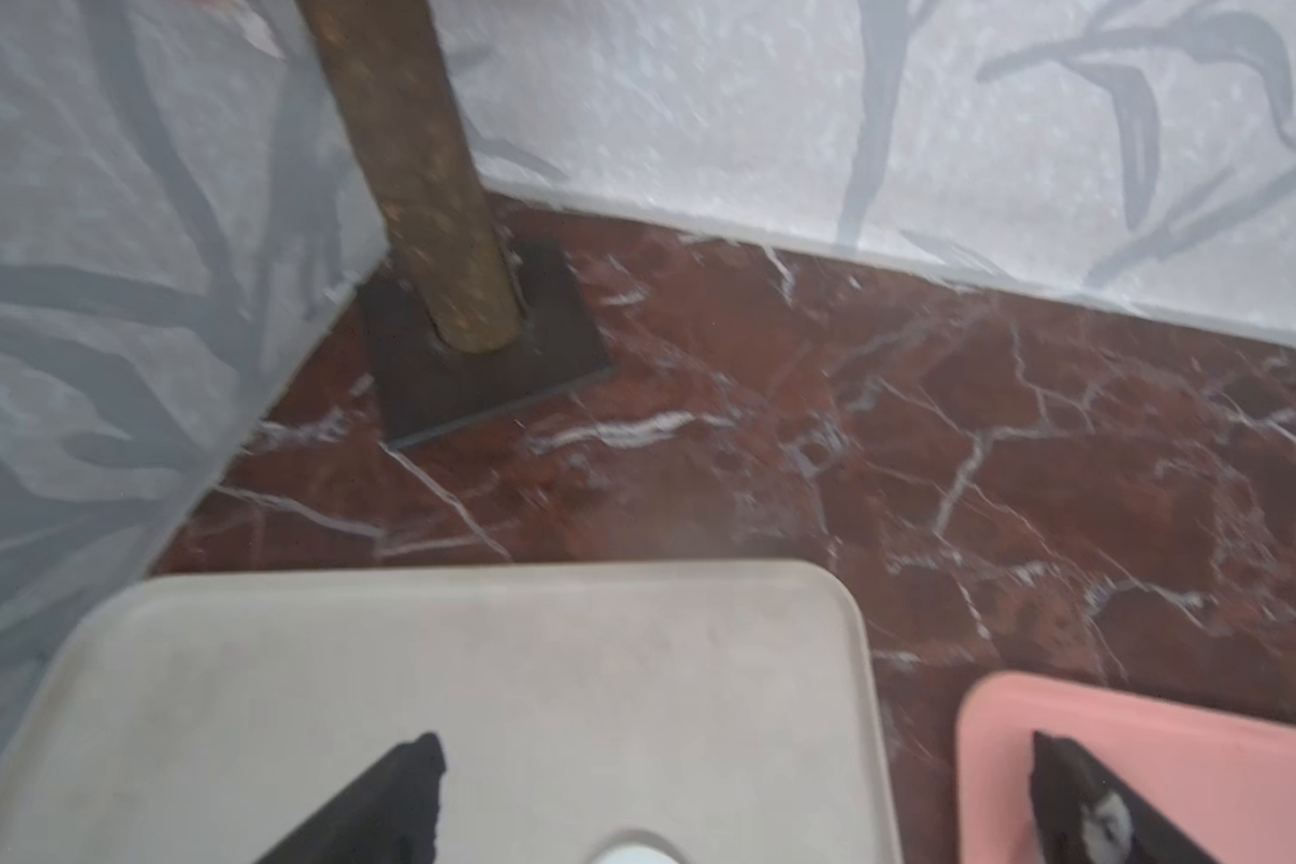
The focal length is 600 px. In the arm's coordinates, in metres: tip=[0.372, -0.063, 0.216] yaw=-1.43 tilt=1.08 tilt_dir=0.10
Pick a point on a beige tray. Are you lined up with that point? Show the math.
Beige tray: at (630, 696)
Going straight down, the gripper lands at: (693, 844)
Offset right in the image: about -0.032 m
Offset up in the image: about 0.056 m
Image right, in the arm's axes = (cos(yaw), sin(yaw)) = (cos(-1.43), sin(-1.43)) = (0.140, -0.990)
Image up, in the arm's axes = (-sin(yaw), cos(yaw)) = (0.990, 0.140)
Move = offset right * image right + offset up * image up = -0.032 * (0.140, -0.990) + 0.056 * (0.990, 0.140) = (0.051, 0.040) m
New position = tip + move = (0.372, -0.063) + (0.051, 0.040) = (0.423, -0.023) m
Length of the move = sqrt(0.051^2 + 0.040^2) = 0.065 m
Lined up (within 0.02 m)? 0.065 >= 0.02, so no
